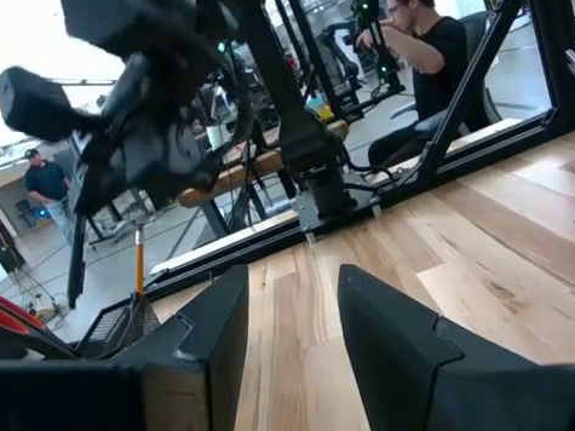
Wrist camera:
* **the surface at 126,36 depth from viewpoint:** 267 mm
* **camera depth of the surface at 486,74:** 543 mm
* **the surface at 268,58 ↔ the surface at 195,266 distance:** 366 mm
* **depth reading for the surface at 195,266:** 681 mm
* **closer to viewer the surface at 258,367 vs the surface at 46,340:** the surface at 46,340
